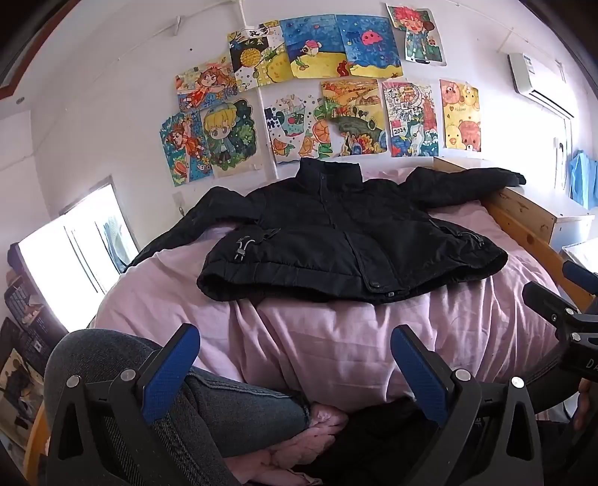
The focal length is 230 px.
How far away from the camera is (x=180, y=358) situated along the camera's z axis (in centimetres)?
8.7

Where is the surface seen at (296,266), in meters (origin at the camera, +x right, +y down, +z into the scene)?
(0.004, 0.008, 0.286)

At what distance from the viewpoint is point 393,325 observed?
25.3cm

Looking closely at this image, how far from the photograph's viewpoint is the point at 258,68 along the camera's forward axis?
722 millimetres

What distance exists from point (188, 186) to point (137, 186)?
0.37 metres

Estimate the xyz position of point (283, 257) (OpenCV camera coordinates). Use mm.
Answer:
(-13, -3, 292)

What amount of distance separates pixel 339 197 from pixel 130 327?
0.68 metres

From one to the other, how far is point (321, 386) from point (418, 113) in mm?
1109

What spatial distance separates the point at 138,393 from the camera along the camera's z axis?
55mm

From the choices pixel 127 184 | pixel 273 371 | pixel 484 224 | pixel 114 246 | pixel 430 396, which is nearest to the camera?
pixel 430 396

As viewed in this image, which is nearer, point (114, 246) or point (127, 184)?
point (127, 184)

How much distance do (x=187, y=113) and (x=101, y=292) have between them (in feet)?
5.53

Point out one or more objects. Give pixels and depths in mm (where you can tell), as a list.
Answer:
- black padded jacket (337,243): 343 mm
- bright window (74,255)
- pink sheet (337,337): 251 mm

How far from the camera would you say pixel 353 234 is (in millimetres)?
404

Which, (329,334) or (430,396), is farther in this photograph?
(329,334)

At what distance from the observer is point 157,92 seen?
0.78 metres

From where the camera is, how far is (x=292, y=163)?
0.97 metres

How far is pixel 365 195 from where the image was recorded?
2.334 feet
